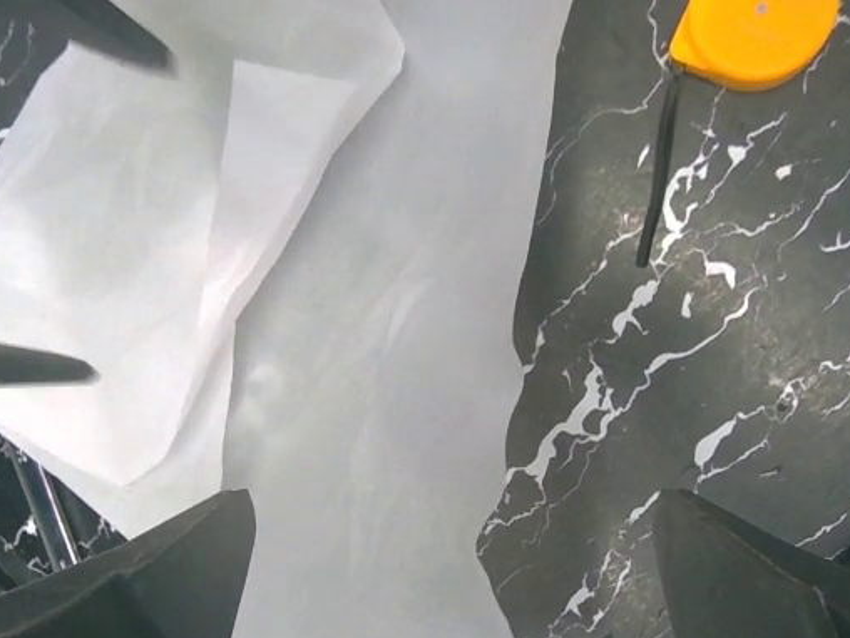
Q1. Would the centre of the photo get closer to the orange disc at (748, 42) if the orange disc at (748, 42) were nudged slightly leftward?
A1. Yes

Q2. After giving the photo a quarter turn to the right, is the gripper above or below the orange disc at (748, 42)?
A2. Above

